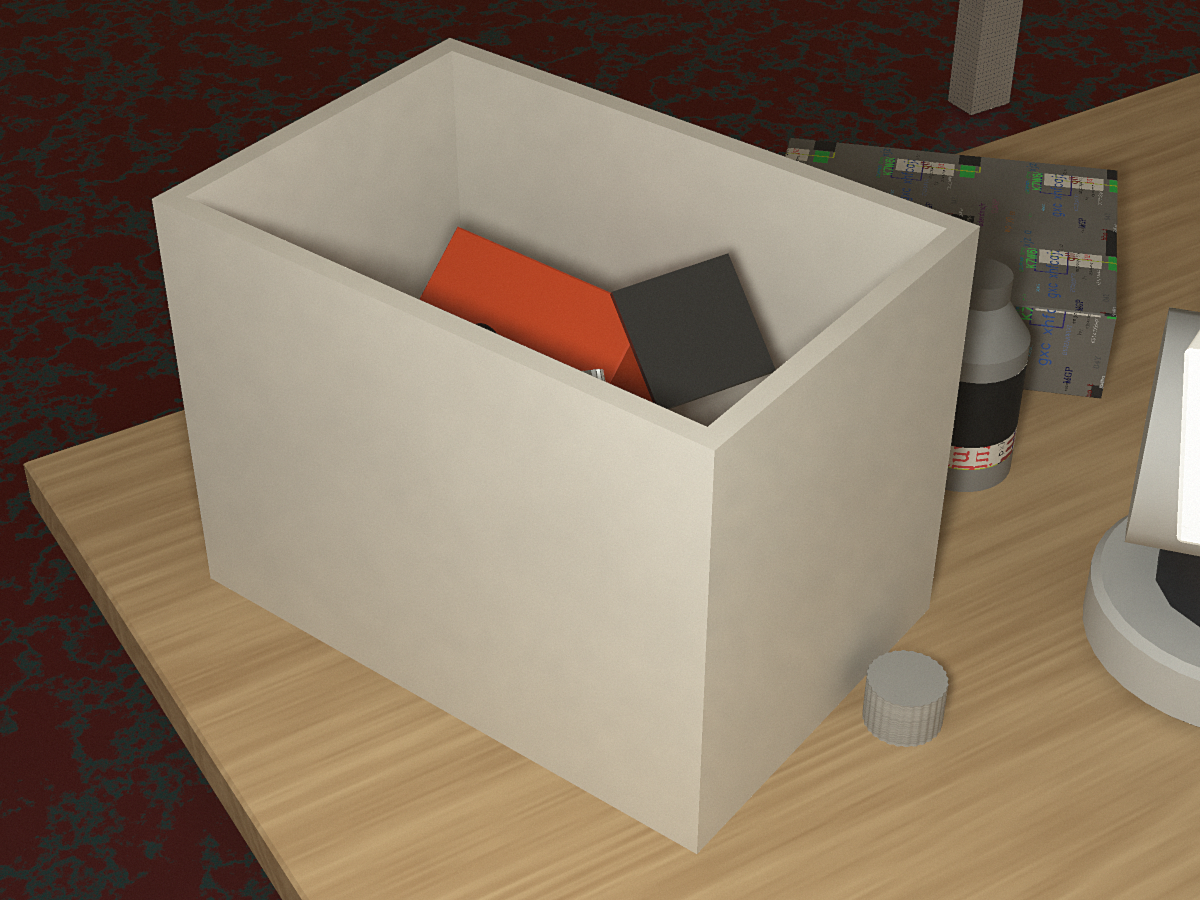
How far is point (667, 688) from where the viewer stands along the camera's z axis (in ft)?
2.719

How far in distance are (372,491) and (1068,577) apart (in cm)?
36.4

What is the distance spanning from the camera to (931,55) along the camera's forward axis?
337.8 centimetres

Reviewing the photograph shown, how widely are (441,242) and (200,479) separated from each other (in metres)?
0.182

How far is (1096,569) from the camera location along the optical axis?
973 millimetres

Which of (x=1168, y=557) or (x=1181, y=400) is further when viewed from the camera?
(x=1168, y=557)

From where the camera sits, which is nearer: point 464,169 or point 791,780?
point 791,780

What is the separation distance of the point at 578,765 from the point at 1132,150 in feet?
2.272

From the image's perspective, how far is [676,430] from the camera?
29.54 inches

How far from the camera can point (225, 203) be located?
90.9 cm

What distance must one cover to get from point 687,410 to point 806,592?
184 millimetres

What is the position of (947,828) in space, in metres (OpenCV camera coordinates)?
(0.153, 0.166, 0.886)

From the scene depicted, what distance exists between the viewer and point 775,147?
312.6 cm

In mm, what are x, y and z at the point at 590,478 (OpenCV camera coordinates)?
(-4, 11, 793)

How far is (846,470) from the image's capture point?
0.849 meters

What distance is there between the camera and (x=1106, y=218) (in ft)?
3.901

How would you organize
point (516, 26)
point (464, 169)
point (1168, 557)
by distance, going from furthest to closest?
point (516, 26) > point (464, 169) > point (1168, 557)

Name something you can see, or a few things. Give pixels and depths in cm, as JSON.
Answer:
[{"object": "tile", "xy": [692, 332], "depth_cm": 88.0}]
